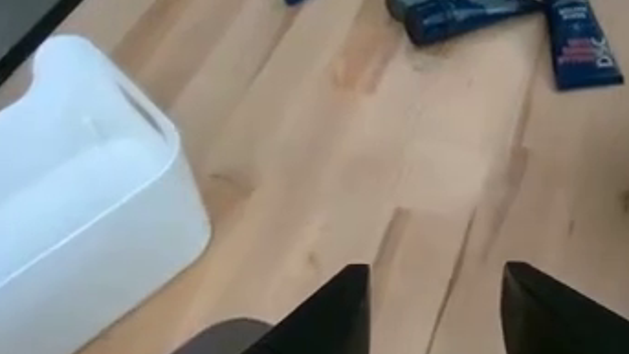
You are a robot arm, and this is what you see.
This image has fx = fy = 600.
Query: Is the spot at pixel (85,85) further back in the scene than the spot at pixel (224,13)?
Result: No
Query: Is the spot at pixel (338,101) further back in the scene than the spot at pixel (459,331)?
Result: Yes
Query: Less than 60 cm between the lens and the spot at pixel (222,276)?
Result: Yes
Query: How far from the camera would you say the spot at pixel (178,342) is?
Result: The depth is 32.7 cm.
Query: Is the spot at pixel (404,180) at less than 20 cm from the camera?
Result: No
